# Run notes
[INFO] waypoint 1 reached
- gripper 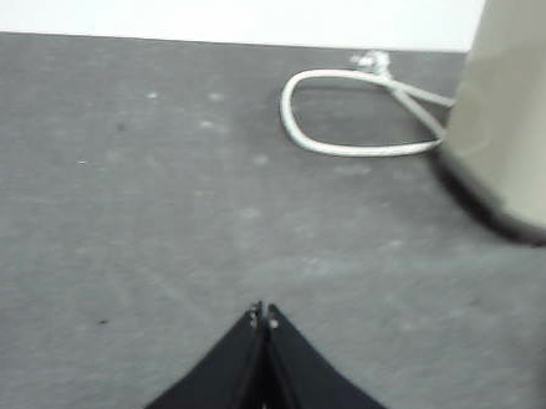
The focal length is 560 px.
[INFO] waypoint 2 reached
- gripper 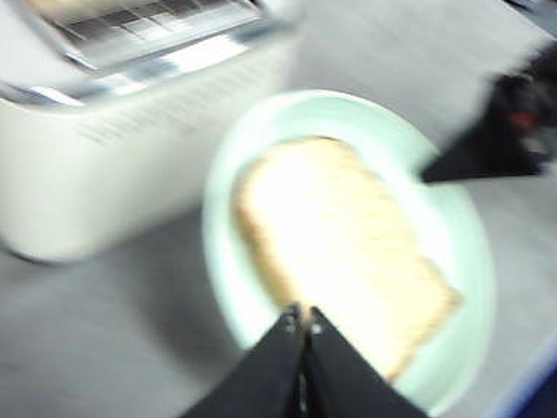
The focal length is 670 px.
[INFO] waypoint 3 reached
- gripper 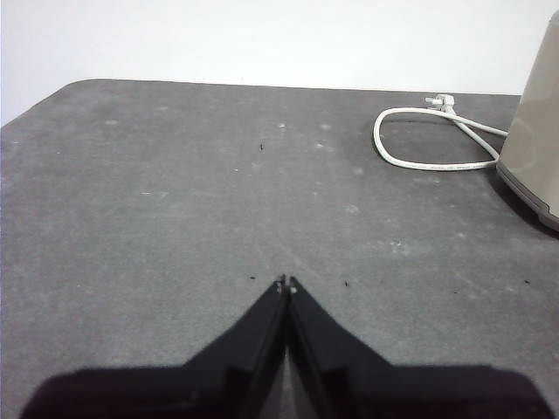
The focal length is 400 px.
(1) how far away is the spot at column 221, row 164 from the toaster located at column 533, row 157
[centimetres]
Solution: 32.4
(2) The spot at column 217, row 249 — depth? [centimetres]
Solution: 33.6
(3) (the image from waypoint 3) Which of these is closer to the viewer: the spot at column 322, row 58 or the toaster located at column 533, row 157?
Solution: toaster located at column 533, row 157
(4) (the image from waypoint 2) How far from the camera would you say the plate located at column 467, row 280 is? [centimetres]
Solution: 40.9
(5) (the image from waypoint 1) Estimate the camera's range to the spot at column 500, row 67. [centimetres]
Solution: 39.6
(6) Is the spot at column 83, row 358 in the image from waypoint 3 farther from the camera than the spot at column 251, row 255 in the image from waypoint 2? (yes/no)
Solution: No.
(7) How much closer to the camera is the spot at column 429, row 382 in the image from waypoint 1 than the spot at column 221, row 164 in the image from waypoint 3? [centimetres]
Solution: 17.7
